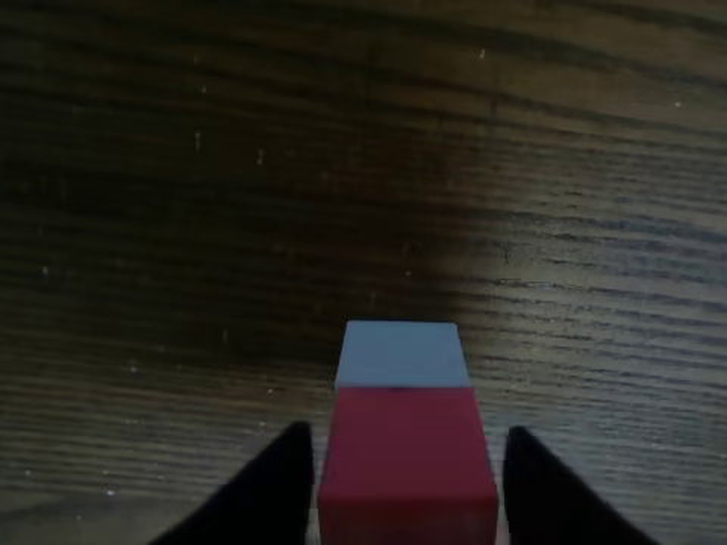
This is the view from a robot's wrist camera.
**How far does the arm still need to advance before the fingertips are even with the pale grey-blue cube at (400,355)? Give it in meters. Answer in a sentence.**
The approach depth from the fingertips to the pale grey-blue cube at (400,355) is about 0.012 m.

